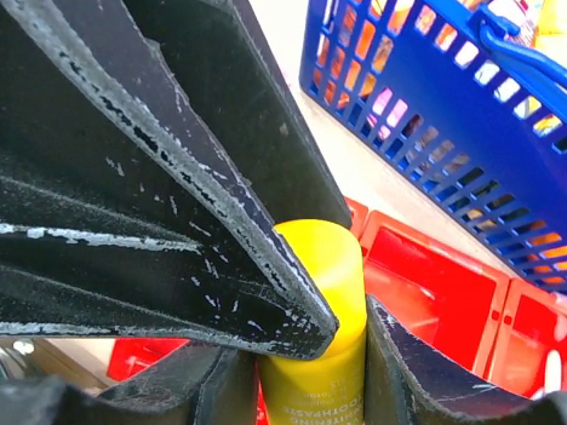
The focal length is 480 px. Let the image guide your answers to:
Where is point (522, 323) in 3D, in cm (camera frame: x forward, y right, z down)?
(39.0, 20.5, 9.5)

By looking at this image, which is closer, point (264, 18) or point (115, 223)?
point (115, 223)

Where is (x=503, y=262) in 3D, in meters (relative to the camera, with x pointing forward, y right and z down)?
(0.438, 0.209, 0.047)

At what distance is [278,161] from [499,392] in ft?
0.22

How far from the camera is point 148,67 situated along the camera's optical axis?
64 mm

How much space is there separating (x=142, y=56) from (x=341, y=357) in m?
0.08

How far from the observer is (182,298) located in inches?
3.56

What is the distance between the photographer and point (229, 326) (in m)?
0.09

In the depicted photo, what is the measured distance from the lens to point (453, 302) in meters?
0.39

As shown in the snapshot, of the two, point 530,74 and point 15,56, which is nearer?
point 15,56

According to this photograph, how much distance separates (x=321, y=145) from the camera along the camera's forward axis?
1.460 feet

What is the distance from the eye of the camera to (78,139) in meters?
0.07

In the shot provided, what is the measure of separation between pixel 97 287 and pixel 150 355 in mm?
264

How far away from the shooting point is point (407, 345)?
0.311ft

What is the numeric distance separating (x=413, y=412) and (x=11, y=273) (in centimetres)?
7.2

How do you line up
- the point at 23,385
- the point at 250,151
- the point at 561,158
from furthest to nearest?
the point at 561,158, the point at 250,151, the point at 23,385

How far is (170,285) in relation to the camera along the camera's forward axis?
89 mm

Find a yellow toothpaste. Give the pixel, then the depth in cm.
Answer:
(324, 366), 10.9 cm
